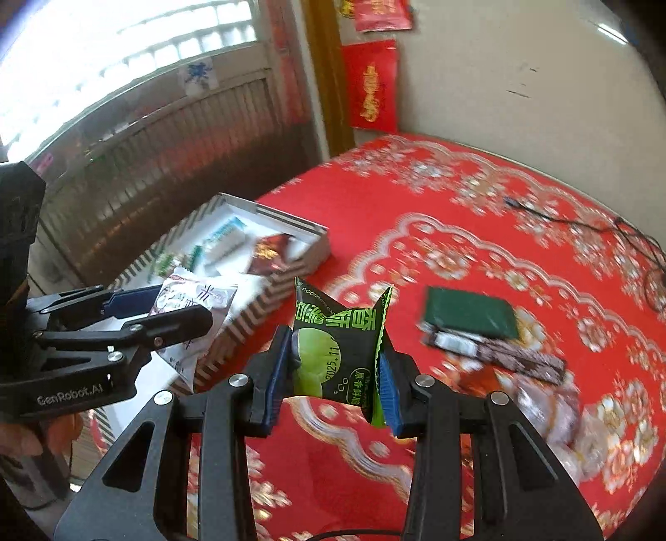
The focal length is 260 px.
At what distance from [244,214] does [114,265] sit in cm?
35.1

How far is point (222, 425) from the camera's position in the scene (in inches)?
2.21

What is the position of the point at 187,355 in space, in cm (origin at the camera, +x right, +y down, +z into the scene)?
(-8.3, 4.9, 12.8)

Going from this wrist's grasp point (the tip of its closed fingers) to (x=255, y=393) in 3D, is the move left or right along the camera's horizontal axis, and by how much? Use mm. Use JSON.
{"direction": "left", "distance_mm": 25}

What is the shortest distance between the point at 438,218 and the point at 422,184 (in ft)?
0.308

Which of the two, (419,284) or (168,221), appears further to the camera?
(168,221)

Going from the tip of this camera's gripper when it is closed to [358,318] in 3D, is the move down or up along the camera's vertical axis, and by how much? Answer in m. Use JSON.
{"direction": "up", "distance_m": 0.018}

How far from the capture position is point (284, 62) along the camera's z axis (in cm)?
47.4

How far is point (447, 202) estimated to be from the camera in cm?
33.1

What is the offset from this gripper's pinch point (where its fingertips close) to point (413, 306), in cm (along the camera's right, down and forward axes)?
(7.7, -0.4, 10.0)

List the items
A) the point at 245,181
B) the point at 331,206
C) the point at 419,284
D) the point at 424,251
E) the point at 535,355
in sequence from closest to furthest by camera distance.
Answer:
1. the point at 535,355
2. the point at 419,284
3. the point at 424,251
4. the point at 331,206
5. the point at 245,181

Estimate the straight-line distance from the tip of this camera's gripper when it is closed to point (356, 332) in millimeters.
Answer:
34

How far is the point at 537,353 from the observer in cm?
16.2

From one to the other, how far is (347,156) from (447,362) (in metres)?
0.430

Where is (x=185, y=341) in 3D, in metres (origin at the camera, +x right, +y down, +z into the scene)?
(-0.083, 0.040, 0.127)

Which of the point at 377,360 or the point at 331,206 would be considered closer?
the point at 377,360

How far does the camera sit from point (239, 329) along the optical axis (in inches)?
8.50

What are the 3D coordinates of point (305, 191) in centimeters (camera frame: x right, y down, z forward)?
(-4.0, -13.3, 40.5)

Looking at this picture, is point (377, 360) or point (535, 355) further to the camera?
point (535, 355)

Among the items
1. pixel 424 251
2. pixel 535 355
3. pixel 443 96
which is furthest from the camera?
pixel 443 96

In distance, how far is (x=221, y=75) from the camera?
391 millimetres

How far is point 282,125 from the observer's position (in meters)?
0.581

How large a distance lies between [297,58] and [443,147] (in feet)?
1.418

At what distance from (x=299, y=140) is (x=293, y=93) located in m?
0.141

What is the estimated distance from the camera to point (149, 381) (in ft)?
0.677

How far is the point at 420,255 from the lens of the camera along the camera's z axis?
0.889ft

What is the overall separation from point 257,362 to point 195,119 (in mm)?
547
